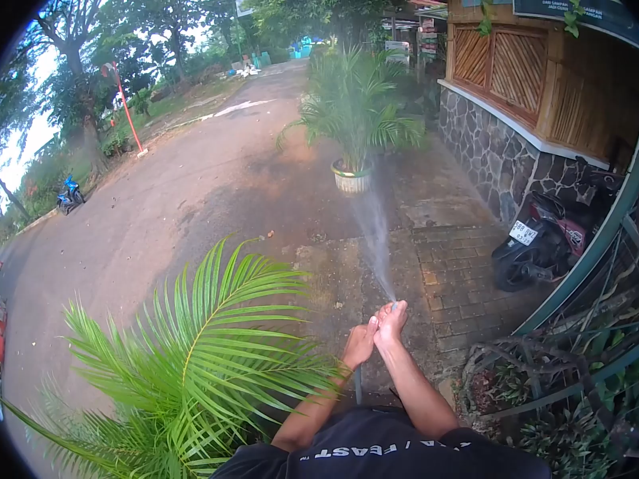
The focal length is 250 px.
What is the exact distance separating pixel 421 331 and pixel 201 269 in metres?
1.435

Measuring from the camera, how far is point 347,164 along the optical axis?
101.89 inches

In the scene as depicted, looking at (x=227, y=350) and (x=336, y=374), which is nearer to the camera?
(x=227, y=350)

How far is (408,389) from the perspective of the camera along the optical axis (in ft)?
1.349

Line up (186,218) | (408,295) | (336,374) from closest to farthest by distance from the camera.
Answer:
(336,374), (408,295), (186,218)

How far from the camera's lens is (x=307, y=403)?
426 mm

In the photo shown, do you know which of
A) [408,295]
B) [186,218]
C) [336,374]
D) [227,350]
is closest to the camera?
[227,350]

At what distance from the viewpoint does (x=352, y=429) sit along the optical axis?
304mm

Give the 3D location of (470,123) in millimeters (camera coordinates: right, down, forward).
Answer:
(1862, -1478, 2394)

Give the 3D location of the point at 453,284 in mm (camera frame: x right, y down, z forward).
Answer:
(975, 323, 1575)

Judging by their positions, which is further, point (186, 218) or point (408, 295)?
point (186, 218)

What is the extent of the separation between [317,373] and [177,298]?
1.123 ft

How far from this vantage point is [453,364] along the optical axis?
4.028 ft

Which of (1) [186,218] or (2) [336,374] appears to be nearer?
(2) [336,374]

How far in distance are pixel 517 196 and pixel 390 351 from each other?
2132 millimetres

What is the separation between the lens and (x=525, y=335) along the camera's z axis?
0.693 meters

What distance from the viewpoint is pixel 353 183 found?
256.3cm

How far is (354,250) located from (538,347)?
1673 mm

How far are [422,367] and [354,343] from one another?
1086mm

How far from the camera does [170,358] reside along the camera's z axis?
0.417m

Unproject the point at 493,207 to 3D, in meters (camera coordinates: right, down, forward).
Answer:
(1.815, -0.353, 2.087)

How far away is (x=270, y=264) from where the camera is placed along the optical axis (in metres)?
0.529

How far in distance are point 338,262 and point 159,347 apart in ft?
5.914
